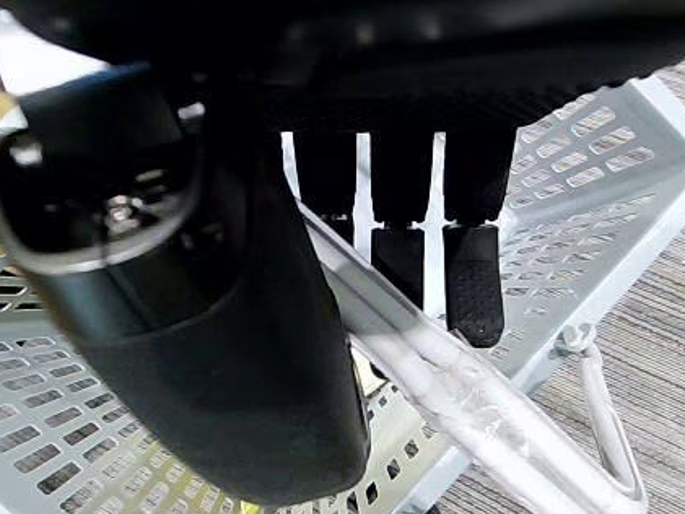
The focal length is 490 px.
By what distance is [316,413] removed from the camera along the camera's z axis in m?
0.076

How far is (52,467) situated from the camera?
0.259m

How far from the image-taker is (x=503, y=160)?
0.118 metres

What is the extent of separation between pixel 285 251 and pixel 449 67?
0.098ft

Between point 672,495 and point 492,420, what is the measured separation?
0.562 metres

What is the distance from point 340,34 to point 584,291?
0.206m

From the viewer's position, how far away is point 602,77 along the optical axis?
0.064 m

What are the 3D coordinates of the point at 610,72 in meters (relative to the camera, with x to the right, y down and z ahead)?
(0.034, -0.023, 0.062)

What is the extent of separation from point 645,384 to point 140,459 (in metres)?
0.535

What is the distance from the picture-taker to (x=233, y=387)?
66mm

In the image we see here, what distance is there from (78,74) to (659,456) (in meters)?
0.646

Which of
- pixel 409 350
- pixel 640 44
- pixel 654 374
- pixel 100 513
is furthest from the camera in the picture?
pixel 654 374

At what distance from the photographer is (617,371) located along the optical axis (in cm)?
55.3

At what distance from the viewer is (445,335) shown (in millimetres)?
102

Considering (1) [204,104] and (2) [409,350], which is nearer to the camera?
(1) [204,104]

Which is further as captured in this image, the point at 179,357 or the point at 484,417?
the point at 484,417

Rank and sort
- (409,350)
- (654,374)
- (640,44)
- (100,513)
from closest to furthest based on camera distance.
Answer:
(640,44), (409,350), (100,513), (654,374)

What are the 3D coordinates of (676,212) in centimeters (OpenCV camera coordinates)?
(15.8, -2.1, 22.6)

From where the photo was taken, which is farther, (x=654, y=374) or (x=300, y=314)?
(x=654, y=374)

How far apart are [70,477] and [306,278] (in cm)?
28.1

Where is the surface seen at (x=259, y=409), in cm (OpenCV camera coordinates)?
(-1.2, 2.2, 7.0)

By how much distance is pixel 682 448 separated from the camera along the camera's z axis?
1.688 ft

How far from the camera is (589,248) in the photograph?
25.1 cm
